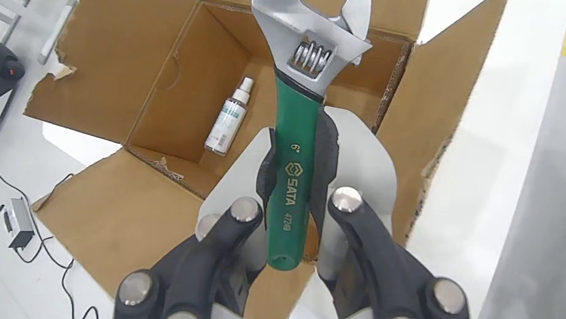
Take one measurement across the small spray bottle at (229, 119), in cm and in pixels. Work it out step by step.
Physical size ≈ 13.9 cm
Opposite edges: (213, 152), (250, 78)
Size in the image = √((250 − 213)² + (152 − 78)²) = 83 px
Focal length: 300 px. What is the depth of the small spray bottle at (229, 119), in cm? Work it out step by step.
Distance = focal length × physical size ÷ size in the image = 300 × 13.9 ÷ 83 = 50.2 cm
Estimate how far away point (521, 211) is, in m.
0.836
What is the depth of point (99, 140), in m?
0.657
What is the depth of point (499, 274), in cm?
82.1
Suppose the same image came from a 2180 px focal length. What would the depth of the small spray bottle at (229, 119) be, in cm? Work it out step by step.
Distance = focal length × physical size ÷ size in the image = 2180 × 13.9 ÷ 83 = 365.1 cm
